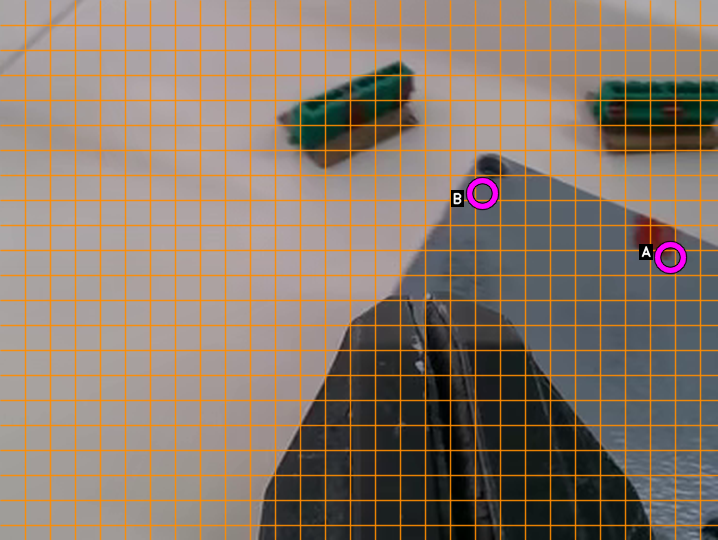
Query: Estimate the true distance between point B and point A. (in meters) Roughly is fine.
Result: 0.04 meters
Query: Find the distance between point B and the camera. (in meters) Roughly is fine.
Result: 0.16 meters
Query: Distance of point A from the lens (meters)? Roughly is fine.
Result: 0.15 meters
